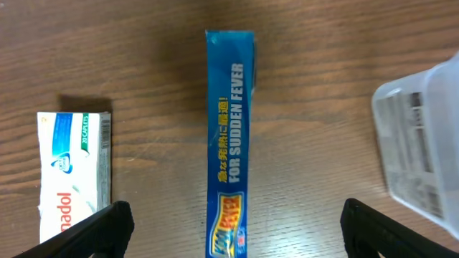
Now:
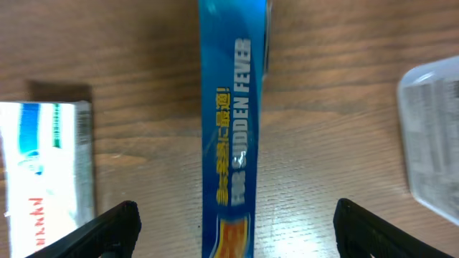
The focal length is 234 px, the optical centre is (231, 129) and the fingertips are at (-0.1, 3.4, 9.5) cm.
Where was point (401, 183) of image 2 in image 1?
[380, 183]
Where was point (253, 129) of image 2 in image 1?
[245, 127]
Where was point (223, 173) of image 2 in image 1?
[223, 159]
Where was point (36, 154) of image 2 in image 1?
[67, 155]
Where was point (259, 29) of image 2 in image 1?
[249, 57]
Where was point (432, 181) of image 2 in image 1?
[402, 179]
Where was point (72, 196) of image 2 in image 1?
[94, 193]
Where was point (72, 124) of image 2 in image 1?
[98, 130]
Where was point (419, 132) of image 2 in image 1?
[389, 138]
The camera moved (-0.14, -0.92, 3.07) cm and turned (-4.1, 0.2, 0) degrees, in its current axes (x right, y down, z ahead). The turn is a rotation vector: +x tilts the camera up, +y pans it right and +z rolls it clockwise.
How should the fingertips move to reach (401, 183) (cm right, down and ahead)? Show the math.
Same point in image 1: (380, 183)
Lens distortion: small
Corrected for the turn = (380, 183) rotated by (4.1, -0.2, 0) degrees = (377, 166)
Disparity in x = 377 − 401 = -24 px
Pixels from centre = 377 − 231 = 146 px
Depth = (focal length × move right − pixels from centre × move ahead) / disparity = (234 × (-0.14) − 146 × 3.07) / (-24) = (-32.76 − 448.22) / (-24) = -480.98 / (-24) = 20.0 cm
Right of the camera ≈ 14.8 cm
Down from the camera ≈ 4.7 cm
Offset = (right, down, depth) − fingertips = (14.8, 4.7, 20.0) − (-0.1, 3.4, 9.5) = (14.9, 1.3, 10.5) cm
Would the fingertips close on that exact spot? no
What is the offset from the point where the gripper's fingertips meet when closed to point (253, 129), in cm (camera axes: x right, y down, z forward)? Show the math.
Same point in image 1: (245, 127)
Lens distortion: small
Corrected for the turn = (245, 127) rotated by (4.1, -0.2, 0) degrees = (244, 110)
Disparity in y = 110 − 129 = -19 px
Pixels from centre = 110 − 129 = -19 px
Depth = (focal length × move down − pixels from centre × move ahead) / disparity = (234 × (-0.92) − (-19) × 3.07) / (-19) = (-215.28 − (-58.33)) / (-19) = -156.95 / (-19) = 8.3 cm
Right of the camera = (x − centre x) × depth / focal length = (253 − 231) × 8.3 / 234 = 0.8 cm
Down from the camera = (y − centre y) × depth / focal length = (129 − 129) × 8.3 / 234 = 0.0 cm
Offset = (right, down, depth) − fingertips = (0.8, 0.0, 8.3) − (-0.1, 3.4, 9.5) = (0.9, -3.4, -1.2) cm
Would the fingertips close on that exact spot? no
